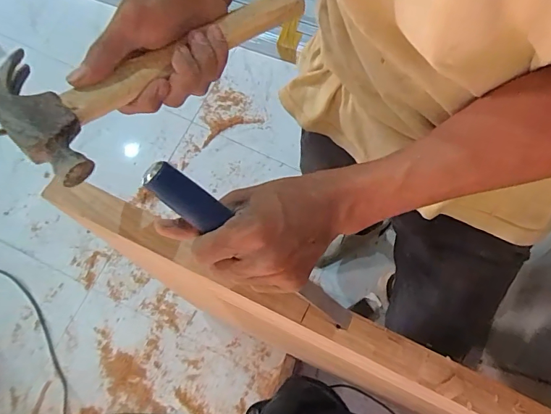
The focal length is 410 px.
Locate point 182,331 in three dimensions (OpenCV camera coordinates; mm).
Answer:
(-258, 354, 1180)

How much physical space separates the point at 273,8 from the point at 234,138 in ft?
3.101

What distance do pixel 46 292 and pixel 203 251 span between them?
115.2 centimetres

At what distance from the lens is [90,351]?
1.199 m

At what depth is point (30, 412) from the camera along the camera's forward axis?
46.24 inches

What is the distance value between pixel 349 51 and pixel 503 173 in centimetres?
18.6

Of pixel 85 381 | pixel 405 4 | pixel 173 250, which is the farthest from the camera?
pixel 85 381

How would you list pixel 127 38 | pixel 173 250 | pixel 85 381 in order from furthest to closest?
pixel 85 381, pixel 173 250, pixel 127 38

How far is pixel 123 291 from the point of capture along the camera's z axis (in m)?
1.227

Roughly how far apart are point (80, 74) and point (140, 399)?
107.3 centimetres

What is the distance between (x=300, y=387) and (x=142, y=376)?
508 millimetres

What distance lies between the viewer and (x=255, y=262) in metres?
0.292

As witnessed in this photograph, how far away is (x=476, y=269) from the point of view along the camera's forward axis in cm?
47.4

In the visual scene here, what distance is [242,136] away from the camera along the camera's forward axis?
1326mm

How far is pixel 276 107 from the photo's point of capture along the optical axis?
1.333 m

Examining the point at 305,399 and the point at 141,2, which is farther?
the point at 305,399

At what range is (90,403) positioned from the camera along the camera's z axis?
3.789 feet

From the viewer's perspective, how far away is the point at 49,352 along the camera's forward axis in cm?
122.5

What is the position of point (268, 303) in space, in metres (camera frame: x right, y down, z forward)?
(-0.005, 0.095, 0.401)

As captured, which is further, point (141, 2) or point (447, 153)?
point (141, 2)

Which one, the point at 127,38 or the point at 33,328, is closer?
the point at 127,38

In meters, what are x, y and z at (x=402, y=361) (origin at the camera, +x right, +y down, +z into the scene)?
(0.125, 0.151, 0.381)

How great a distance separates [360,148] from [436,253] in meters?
0.160
